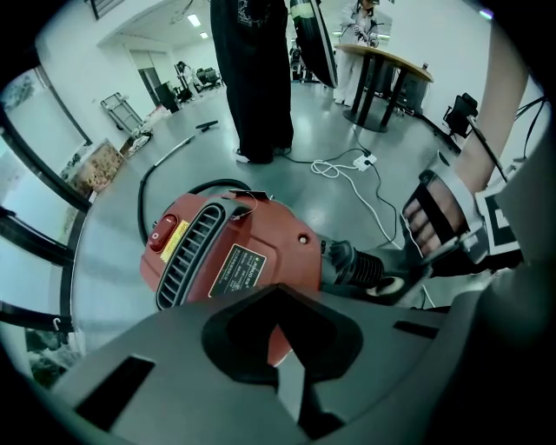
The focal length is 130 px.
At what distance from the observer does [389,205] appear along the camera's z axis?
0.649 meters

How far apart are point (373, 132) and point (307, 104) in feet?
3.001

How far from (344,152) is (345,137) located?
0.839ft

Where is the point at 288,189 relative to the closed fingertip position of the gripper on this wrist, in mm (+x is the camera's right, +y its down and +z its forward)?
(63, -237, 626)

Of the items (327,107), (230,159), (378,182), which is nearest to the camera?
(378,182)

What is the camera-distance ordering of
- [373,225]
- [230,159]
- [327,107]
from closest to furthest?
1. [373,225]
2. [230,159]
3. [327,107]

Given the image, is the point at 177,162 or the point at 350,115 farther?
the point at 350,115

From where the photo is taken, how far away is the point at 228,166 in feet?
2.823

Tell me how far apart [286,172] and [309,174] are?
0.147 meters

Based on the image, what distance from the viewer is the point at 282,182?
0.762 metres

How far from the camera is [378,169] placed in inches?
30.81

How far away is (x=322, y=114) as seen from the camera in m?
1.209

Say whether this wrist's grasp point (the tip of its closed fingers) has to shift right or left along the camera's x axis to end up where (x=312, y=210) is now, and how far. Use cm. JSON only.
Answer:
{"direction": "right", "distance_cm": 17.7}

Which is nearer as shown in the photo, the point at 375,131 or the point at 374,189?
the point at 374,189

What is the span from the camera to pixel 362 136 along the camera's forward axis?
0.990 m

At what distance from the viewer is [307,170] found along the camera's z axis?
0.795 meters

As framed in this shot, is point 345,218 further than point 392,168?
No

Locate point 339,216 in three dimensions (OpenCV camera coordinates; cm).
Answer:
(32.4, -2.2, 64.0)

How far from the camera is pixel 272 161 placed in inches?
33.69

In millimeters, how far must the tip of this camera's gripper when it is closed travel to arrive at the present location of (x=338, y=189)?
744

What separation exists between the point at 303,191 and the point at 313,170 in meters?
0.187

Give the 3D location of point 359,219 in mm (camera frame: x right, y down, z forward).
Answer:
(436, -9, 625)

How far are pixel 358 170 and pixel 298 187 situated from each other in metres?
0.459

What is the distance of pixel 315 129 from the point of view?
40.91 inches

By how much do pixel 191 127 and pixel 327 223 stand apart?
190.5cm

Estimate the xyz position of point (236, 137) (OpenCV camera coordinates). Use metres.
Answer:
(-0.357, -0.750, 1.038)
